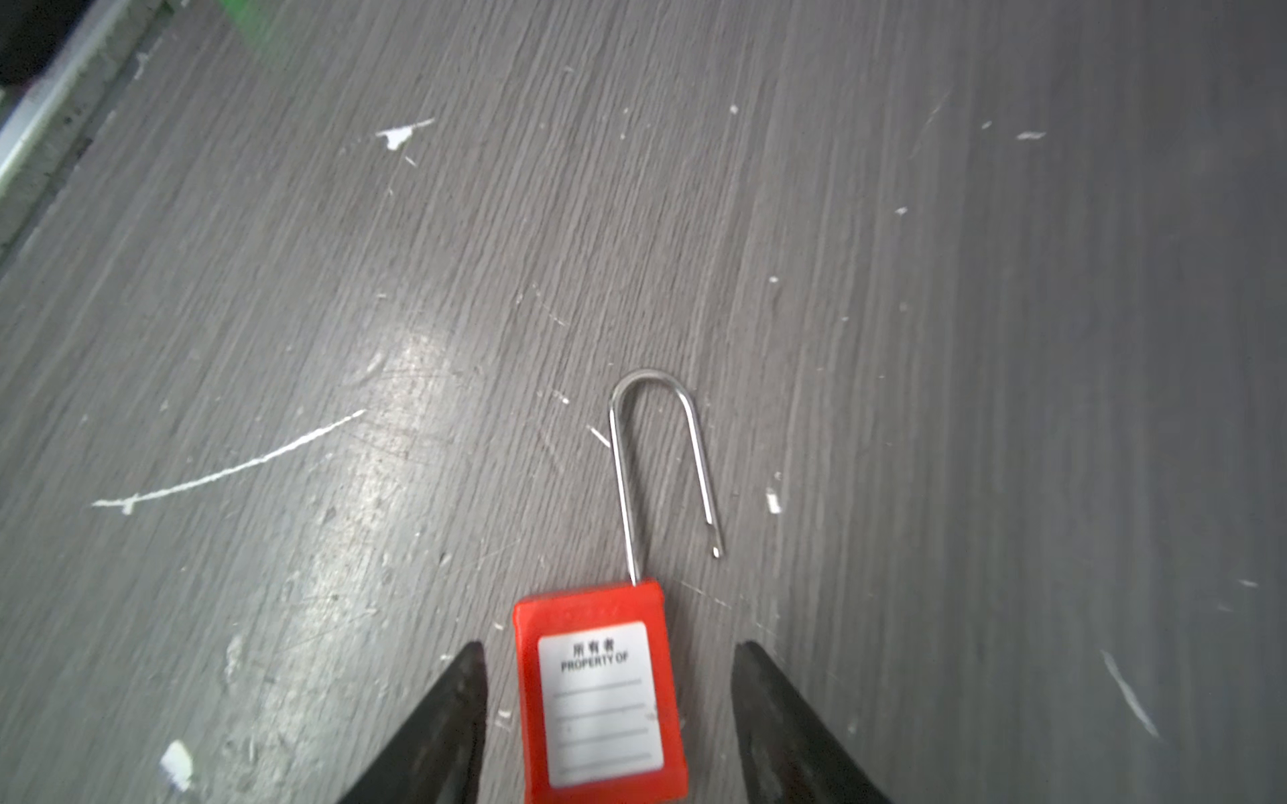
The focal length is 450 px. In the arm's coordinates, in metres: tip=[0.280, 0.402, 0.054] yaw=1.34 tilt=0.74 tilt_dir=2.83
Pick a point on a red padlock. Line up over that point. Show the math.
Red padlock: pixel (598, 695)
Going straight down, the gripper lands at: (603, 639)
Error right in the picture ≈ -0.001 m
Error up in the picture ≈ -0.013 m
Picture right, in the arm's axes = (cos(yaw), sin(yaw)) = (cos(1.34), sin(1.34)) = (0.229, 0.973)
Picture up, in the arm's axes = (-sin(yaw), cos(yaw)) = (-0.973, 0.229)
Move = error right × picture right + error up × picture up = -0.001 × (0.229, 0.973) + (-0.013) × (-0.973, 0.229) = (0.012, -0.004) m
Target = tip + move = (0.280, 0.402) + (0.012, -0.004) = (0.292, 0.398) m
Length of the move = √(0.012² + (-0.004)²) = 0.013 m
Lined up already (within 0.02 m)? 0.013 < 0.02, so yes
